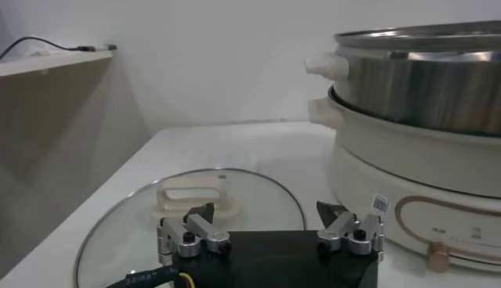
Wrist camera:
Along its longest axis, the knob measures 0.028 metres.
